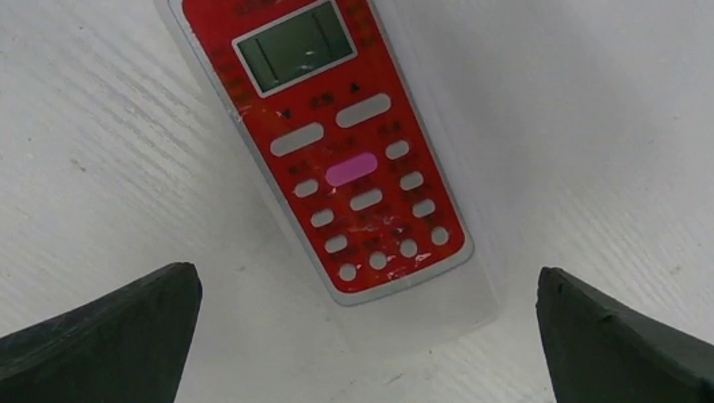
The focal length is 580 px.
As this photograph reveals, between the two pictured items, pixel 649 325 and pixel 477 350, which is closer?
pixel 649 325

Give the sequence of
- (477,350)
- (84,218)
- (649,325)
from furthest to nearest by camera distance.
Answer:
1. (477,350)
2. (84,218)
3. (649,325)

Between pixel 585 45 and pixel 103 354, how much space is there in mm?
142

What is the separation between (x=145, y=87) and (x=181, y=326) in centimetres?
6.9

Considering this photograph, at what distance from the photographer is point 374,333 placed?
180mm

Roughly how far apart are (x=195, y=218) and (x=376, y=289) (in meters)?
0.060

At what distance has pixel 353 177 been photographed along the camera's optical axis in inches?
6.12

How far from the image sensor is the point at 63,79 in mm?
162

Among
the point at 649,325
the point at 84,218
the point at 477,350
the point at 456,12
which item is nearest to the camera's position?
the point at 649,325

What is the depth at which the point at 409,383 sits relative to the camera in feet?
0.682

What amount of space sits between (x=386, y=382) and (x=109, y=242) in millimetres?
105

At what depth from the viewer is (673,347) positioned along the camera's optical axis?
3.37 inches

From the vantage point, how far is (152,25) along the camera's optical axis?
0.156 m

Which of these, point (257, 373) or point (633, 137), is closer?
point (633, 137)

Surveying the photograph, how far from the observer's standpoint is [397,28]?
0.512ft

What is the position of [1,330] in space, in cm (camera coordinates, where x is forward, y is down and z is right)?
(19.6, 4.3, -11.8)

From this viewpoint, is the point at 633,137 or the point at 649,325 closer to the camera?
the point at 649,325

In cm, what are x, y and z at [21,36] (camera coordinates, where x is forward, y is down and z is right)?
(15.7, -4.4, -8.9)

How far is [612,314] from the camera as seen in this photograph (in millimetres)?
100

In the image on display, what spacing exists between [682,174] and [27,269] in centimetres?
20.9

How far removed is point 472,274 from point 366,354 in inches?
2.15

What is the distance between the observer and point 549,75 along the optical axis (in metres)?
0.163

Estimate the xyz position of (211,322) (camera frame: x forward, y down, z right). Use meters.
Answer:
(0.195, 0.041, -0.048)
